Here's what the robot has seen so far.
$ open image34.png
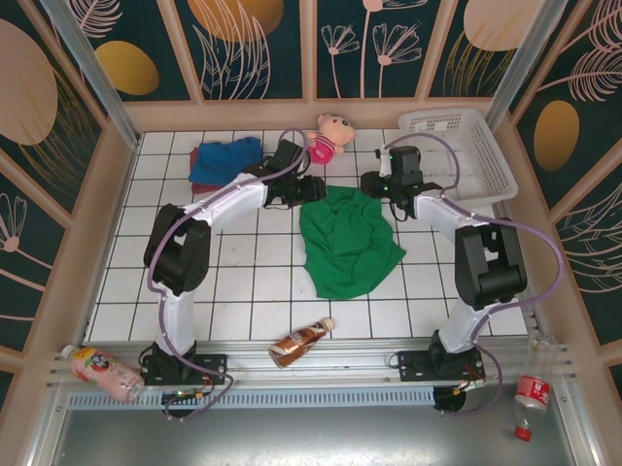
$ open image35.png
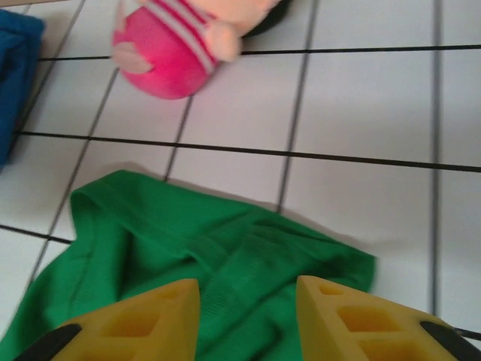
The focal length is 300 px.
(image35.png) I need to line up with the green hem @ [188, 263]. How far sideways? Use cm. Left by 4 centimeters
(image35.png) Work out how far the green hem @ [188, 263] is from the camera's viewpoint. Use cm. 21 centimeters
